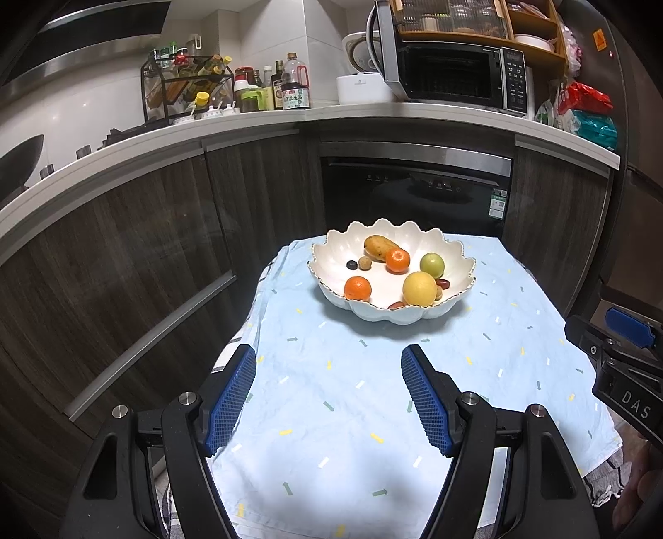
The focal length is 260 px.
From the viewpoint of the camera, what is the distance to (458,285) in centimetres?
38.3

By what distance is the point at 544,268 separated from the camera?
0.55 m

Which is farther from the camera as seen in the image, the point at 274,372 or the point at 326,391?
the point at 274,372

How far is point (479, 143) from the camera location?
49.5cm

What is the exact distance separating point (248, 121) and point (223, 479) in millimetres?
678

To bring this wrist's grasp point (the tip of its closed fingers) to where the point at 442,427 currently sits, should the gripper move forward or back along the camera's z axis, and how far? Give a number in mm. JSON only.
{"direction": "back", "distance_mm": 64}

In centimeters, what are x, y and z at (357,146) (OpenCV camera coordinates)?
(8.6, -40.2, 68.0)

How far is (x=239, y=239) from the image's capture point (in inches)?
24.89

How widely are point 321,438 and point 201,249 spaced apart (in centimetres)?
48.1

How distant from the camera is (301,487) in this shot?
187mm

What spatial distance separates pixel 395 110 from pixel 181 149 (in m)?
0.52

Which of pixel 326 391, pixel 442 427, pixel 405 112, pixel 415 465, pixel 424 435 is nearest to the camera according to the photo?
pixel 442 427

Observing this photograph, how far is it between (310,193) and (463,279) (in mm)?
623

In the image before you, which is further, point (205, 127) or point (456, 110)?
point (456, 110)

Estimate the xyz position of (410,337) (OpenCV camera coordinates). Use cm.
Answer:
(11.8, 8.0, 34.7)

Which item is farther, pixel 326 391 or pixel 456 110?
pixel 456 110

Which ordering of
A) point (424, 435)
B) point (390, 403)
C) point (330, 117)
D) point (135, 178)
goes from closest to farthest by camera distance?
point (424, 435) < point (390, 403) < point (135, 178) < point (330, 117)

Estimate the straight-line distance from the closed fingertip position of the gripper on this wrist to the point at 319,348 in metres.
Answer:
0.22

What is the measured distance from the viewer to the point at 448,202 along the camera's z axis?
635mm

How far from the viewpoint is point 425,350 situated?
322 mm

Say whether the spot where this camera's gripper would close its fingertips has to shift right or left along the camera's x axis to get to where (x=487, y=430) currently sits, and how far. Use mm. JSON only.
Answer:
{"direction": "right", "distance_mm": 48}

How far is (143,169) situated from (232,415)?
1.609 ft

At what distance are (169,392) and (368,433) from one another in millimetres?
534

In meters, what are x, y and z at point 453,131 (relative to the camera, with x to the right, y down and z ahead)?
(0.322, -0.387, 0.514)

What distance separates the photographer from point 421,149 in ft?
1.93

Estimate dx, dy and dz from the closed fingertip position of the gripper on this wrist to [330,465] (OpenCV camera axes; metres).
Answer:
(0.002, 0.148, 0.076)

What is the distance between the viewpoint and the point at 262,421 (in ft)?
0.82
